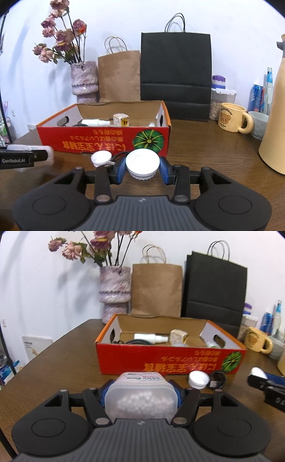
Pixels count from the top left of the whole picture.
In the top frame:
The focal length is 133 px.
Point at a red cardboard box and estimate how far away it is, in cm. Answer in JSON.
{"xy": [103, 140], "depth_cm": 25.3}
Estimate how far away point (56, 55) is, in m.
0.440
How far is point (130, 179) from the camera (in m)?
0.212
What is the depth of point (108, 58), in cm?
50.9
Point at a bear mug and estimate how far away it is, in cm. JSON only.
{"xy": [231, 117], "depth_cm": 34.5}
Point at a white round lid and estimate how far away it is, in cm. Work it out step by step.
Location: (142, 164)
Edge pixels: (125, 164), (159, 164)
Span in the image = 159 − 125 = 34 px
Actual span ≈ 3.3 cm
Depth = focal length × actual span ÷ span in the image = 133 × 3.3 ÷ 34 = 12.9 cm
